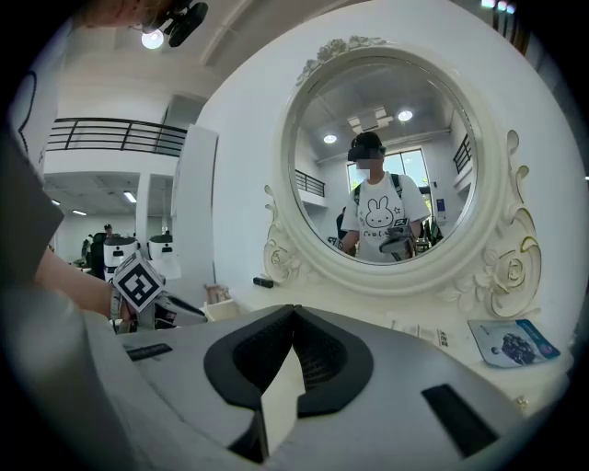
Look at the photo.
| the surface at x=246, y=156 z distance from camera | 0.57 m |
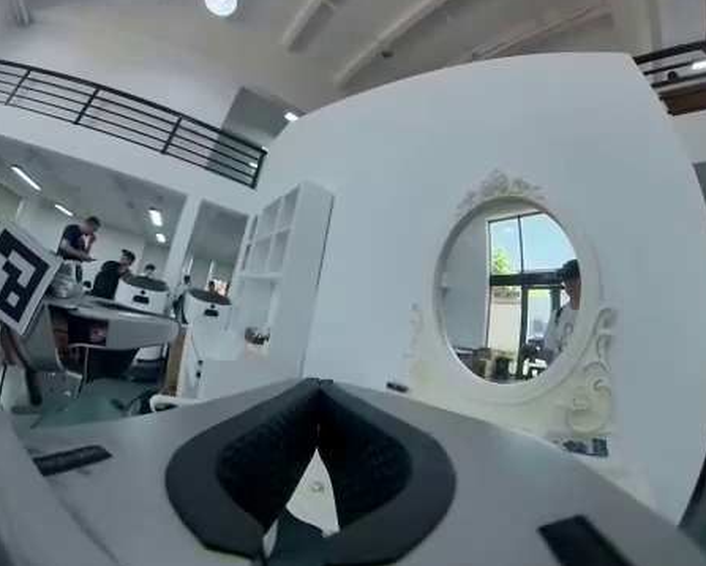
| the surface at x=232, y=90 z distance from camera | 3.27 m |
